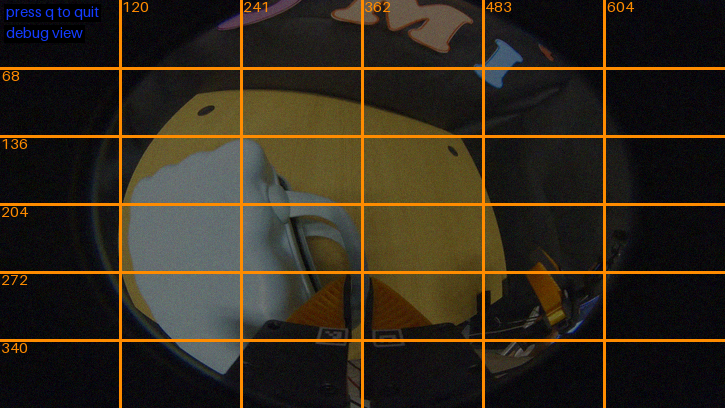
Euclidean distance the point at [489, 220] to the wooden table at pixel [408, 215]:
14 inches
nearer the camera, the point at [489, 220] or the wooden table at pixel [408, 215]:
the wooden table at pixel [408, 215]
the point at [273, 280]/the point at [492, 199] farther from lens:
the point at [492, 199]
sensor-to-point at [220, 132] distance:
11 inches
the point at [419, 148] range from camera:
19 inches
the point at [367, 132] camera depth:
17 inches
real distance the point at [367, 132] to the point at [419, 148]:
7 inches
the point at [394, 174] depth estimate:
16 inches
